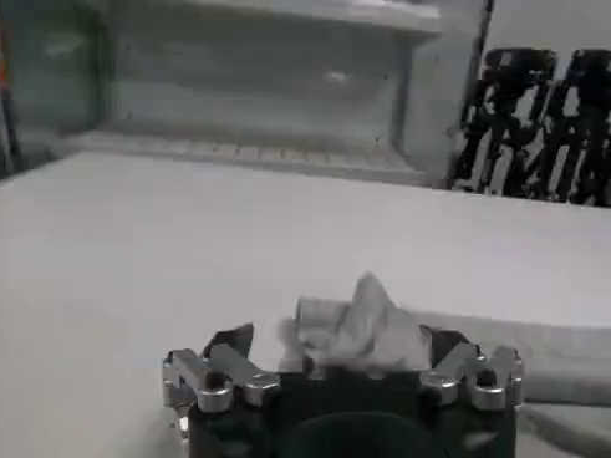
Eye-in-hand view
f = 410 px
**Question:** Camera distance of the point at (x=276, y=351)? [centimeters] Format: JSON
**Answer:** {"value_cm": 26.4}

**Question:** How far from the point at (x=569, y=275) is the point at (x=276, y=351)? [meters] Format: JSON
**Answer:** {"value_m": 0.331}

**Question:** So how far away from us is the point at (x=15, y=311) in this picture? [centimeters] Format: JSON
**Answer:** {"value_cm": 27.5}

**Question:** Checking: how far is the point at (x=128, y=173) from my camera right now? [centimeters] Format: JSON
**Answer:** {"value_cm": 58.4}

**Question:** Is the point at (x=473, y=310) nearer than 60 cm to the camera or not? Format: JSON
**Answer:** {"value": true}

